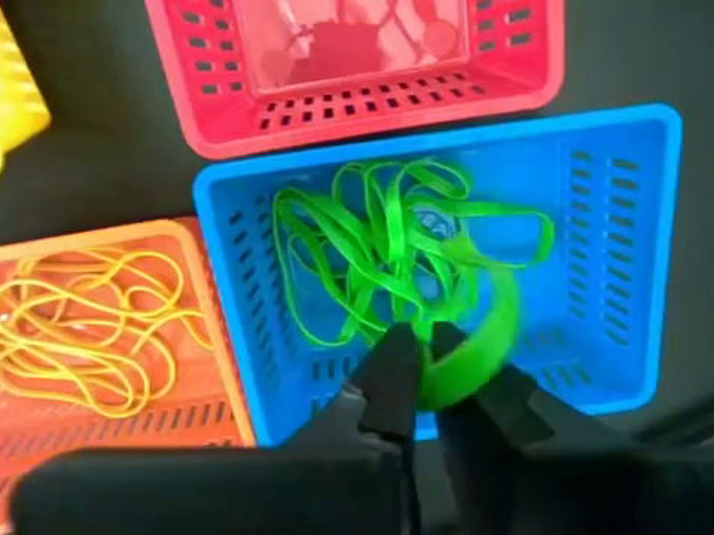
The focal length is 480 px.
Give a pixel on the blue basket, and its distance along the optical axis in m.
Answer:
(622, 223), 0.177 m

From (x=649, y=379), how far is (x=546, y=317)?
53mm

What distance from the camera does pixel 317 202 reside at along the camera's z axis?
0.632 feet

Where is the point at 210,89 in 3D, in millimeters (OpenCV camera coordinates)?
(-50, -61, 166)

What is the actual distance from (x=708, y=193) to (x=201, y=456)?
252 mm

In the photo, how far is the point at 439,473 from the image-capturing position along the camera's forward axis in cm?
26.4

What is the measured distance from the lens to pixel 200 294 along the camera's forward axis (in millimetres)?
162

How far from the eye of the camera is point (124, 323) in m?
0.220

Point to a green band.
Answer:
[491, 335]

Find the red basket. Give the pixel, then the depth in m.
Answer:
(357,67), 0.188 m

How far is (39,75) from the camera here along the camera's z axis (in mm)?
191

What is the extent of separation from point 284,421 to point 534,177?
0.478 feet

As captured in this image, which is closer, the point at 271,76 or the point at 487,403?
the point at 487,403

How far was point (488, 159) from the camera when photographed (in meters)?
0.203

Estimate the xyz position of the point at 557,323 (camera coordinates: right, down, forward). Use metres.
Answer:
(0.094, 0.026, 0.223)

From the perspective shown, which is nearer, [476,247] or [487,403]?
[487,403]

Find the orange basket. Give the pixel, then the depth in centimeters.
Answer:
(58,370), 22.8 centimeters

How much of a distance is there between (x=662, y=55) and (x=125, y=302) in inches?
9.91

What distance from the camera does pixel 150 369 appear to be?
9.08 inches

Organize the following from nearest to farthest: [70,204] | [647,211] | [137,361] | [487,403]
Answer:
[487,403]
[647,211]
[70,204]
[137,361]

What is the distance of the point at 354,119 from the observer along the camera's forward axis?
5.71 inches
